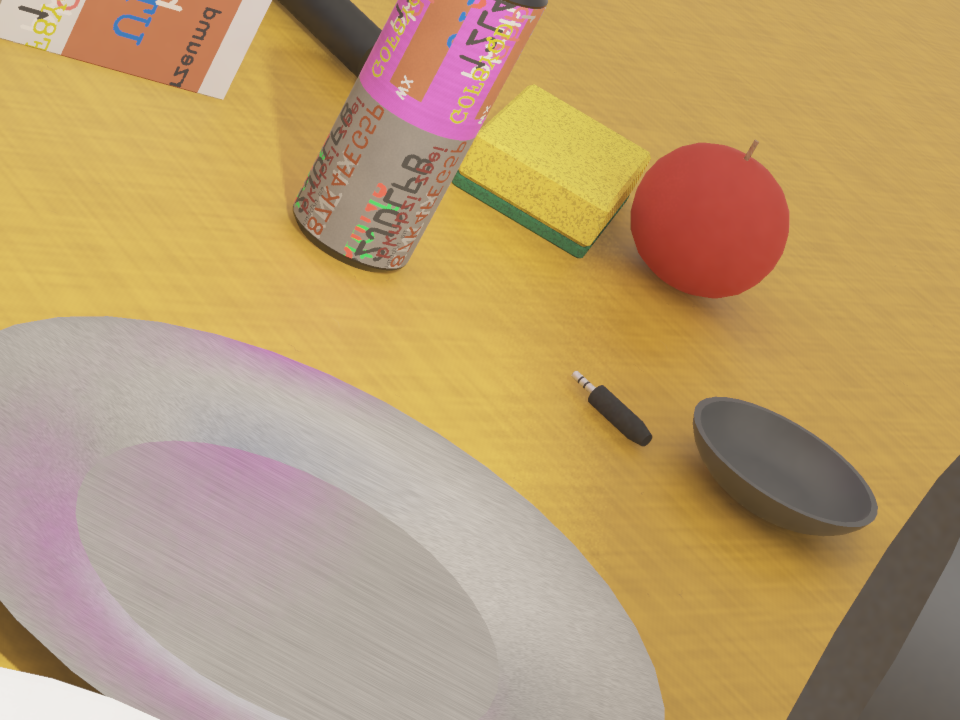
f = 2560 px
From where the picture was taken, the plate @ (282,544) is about 81.7 centimetres away.
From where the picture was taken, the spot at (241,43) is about 111.0 centimetres away.
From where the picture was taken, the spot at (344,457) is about 87.8 centimetres away.
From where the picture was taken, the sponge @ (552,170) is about 116.3 centimetres away.
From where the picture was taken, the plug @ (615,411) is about 102.5 centimetres away.
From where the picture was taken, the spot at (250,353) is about 89.4 centimetres away.
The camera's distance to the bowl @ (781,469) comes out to 106.2 centimetres.
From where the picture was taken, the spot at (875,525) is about 107.1 centimetres away.
